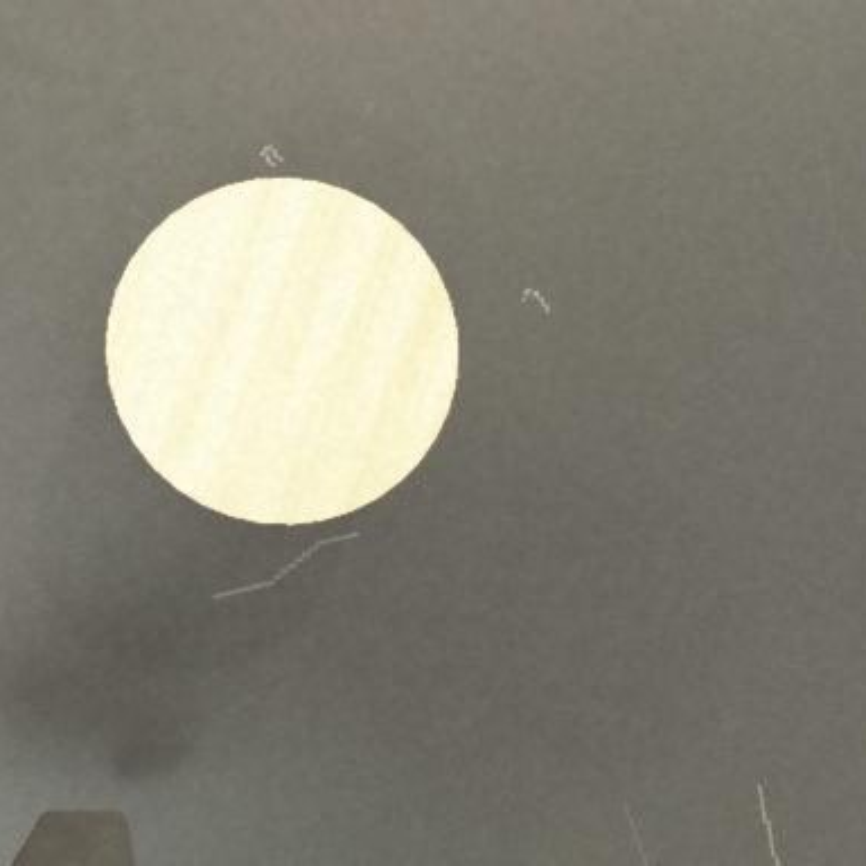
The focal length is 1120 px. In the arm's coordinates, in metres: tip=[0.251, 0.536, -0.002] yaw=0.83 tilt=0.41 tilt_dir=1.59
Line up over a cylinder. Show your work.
Cylinder: pixel (283, 350)
Spot straight below the gripper: (452, 746)
Offset right in the image ≈ -0.026 m
Offset up in the image ≈ 0.059 m
Image right, in the arm's axes = (cos(yaw), sin(yaw)) = (cos(0.83), sin(0.83)) = (0.675, 0.738)
Image up, in the arm's axes = (-sin(yaw), cos(yaw)) = (-0.738, 0.675)
Move = offset right · image right + offset up · image up = -0.026 · (0.675, 0.738) + 0.059 · (-0.738, 0.675) = (-0.061, 0.021) m
Target = tip + move = (0.251, 0.536) + (-0.061, 0.021) = (0.190, 0.557) m
Length of the move = √((-0.061)² + 0.021²) = 0.065 m
Lined up before the move (within 0.02 m)? 0.065 ≥ 0.02, so no
